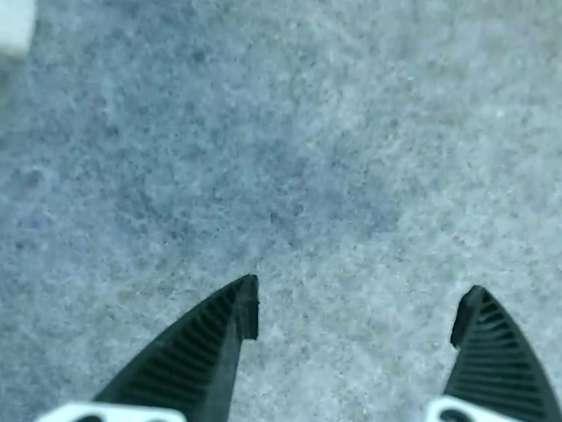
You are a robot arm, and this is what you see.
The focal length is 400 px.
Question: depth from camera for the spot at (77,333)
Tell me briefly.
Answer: Roughly 14.4 centimeters from the viewpoint.

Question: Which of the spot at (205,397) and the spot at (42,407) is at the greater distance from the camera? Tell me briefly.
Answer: Farther: the spot at (42,407)

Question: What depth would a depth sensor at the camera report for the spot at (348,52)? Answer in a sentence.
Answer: The depth is 15.4 centimeters.

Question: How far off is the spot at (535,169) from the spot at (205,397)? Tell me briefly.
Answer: approx 15.4 centimeters

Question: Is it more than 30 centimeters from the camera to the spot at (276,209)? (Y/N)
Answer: N

